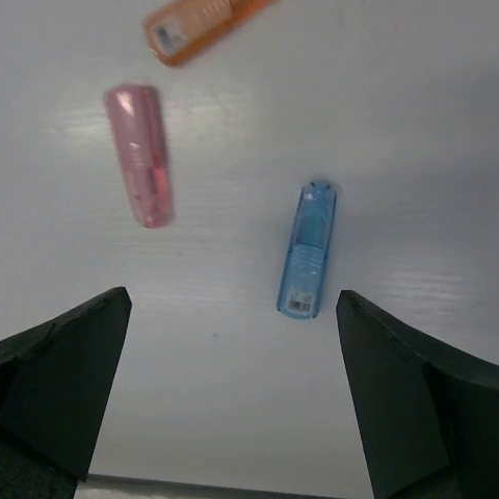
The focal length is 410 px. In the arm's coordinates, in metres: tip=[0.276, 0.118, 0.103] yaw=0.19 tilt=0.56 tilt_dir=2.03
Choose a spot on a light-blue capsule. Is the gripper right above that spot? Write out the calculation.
Light-blue capsule: at (308, 250)
Where the gripper would land: (268, 220)
Offset right in the image ≈ 0.025 m
Offset up in the image ≈ -0.013 m
Image right, in the arm's axes = (cos(yaw), sin(yaw)) = (cos(0.19), sin(0.19)) = (0.982, 0.189)
Image up, in the arm's axes = (-sin(yaw), cos(yaw)) = (-0.189, 0.982)
Move = offset right * image right + offset up * image up = 0.025 * (0.982, 0.189) + (-0.013) * (-0.189, 0.982) = (0.027, -0.008) m
Target = tip + move = (0.276, 0.118) + (0.027, -0.008) = (0.303, 0.110) m
Length of the move = sqrt(0.027^2 + (-0.008)^2) = 0.028 m
Lined up (within 0.02 m)? 0.028 >= 0.02, so no
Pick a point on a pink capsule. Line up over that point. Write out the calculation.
Pink capsule: at (142, 156)
Where the gripper would land: (268, 220)
Offset right in the image ≈ -0.075 m
Offset up in the image ≈ 0.038 m
Image right, in the arm's axes = (cos(yaw), sin(yaw)) = (cos(0.19), sin(0.19)) = (0.982, 0.189)
Image up, in the arm's axes = (-sin(yaw), cos(yaw)) = (-0.189, 0.982)
Move = offset right * image right + offset up * image up = -0.075 * (0.982, 0.189) + 0.038 * (-0.189, 0.982) = (-0.081, 0.023) m
Target = tip + move = (0.276, 0.118) + (-0.081, 0.023) = (0.195, 0.141) m
Length of the move = sqrt((-0.081)^2 + 0.023^2) = 0.084 m
Lined up before the move (within 0.02 m)? 0.084 >= 0.02, so no
